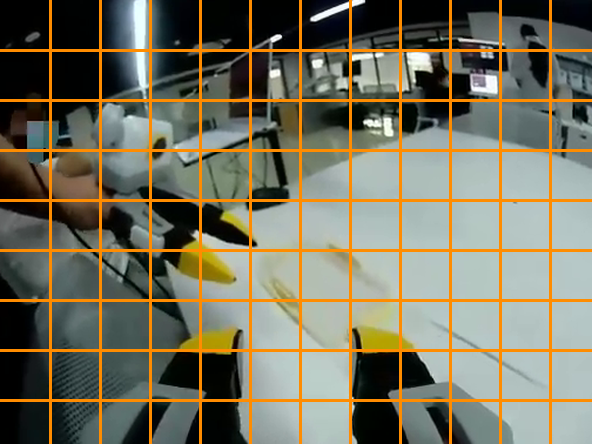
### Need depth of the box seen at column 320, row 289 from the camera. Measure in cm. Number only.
31.9

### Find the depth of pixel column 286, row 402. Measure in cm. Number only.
19.3

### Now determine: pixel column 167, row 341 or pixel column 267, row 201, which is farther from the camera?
pixel column 267, row 201

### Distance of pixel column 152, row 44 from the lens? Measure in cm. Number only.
317.7

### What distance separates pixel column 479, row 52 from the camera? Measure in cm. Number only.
174.3

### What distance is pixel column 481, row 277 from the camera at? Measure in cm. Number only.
26.2

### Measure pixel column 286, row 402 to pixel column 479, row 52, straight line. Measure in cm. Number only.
335.3

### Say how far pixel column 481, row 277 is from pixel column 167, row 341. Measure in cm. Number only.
40.8

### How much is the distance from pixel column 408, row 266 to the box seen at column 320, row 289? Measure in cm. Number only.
12.8

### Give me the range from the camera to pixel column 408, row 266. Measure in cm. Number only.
32.1

